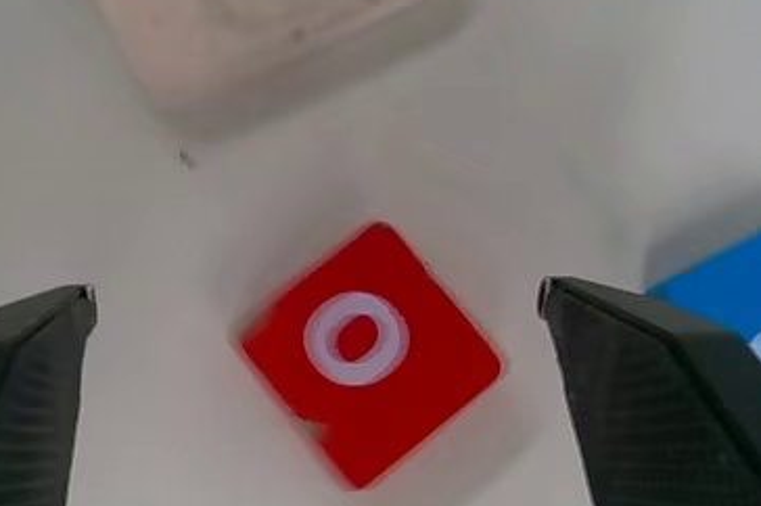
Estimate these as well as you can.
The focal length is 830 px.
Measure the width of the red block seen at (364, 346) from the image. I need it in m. The red block seen at (364, 346): about 0.034 m.
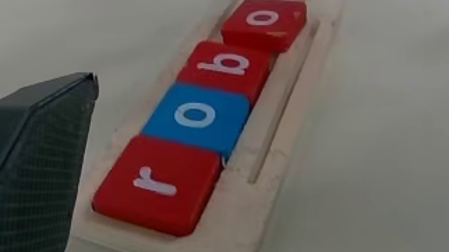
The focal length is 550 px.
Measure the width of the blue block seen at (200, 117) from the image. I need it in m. The blue block seen at (200, 117): about 0.033 m.
